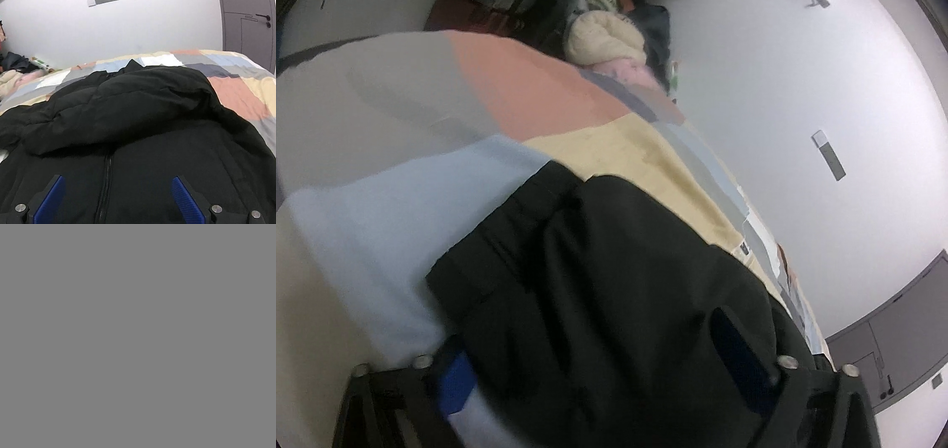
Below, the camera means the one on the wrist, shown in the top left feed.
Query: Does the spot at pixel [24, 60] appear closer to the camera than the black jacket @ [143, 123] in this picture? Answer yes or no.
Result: No
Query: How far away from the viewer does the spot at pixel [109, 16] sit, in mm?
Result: Approximately 1451 mm.
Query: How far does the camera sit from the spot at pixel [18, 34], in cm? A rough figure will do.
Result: Its depth is about 134 cm.
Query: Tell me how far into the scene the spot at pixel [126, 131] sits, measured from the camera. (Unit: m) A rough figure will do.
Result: It's about 0.24 m away.
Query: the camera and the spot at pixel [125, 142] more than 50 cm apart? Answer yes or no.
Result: No
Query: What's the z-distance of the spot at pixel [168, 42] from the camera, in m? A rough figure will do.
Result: The depth is 1.66 m.
